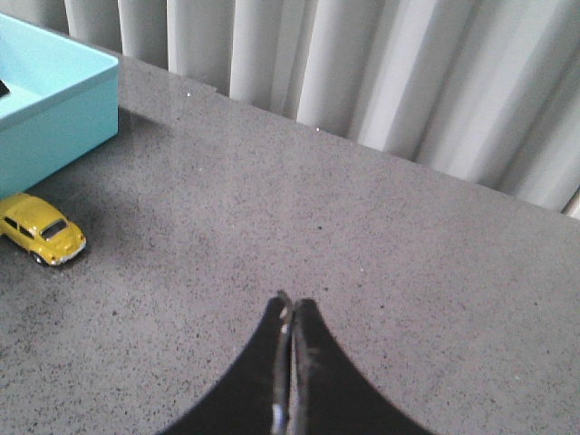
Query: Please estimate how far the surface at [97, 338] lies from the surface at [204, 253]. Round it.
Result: 13 cm
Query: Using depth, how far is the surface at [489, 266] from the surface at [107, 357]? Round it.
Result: 43 cm
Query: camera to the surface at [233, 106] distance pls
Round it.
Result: 72 cm
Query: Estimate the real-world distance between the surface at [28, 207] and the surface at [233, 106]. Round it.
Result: 36 cm
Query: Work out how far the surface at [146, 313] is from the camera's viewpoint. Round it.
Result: 41 cm
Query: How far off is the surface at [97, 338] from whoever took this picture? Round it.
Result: 39 cm
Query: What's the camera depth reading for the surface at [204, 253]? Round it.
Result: 48 cm
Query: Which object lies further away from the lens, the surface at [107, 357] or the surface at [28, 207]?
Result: The surface at [28, 207]
